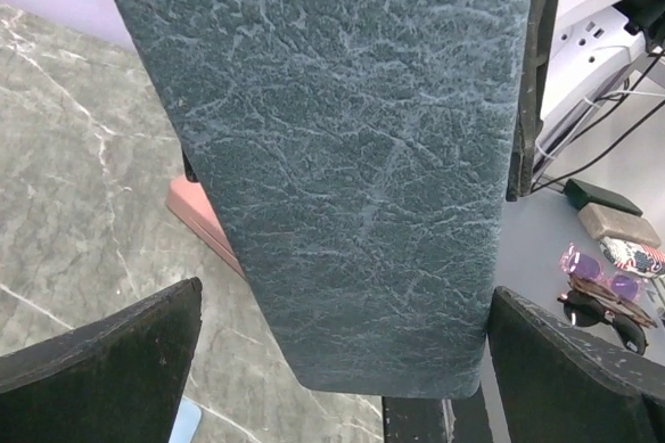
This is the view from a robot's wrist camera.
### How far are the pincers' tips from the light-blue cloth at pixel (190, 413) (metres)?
Around 0.292 m to the light-blue cloth at pixel (190, 413).

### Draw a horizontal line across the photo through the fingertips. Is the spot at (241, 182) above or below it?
The spot at (241, 182) appears above the fingertips in the photo.

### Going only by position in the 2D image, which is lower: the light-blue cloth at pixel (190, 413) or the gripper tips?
The light-blue cloth at pixel (190, 413) is lower in the 2D image.

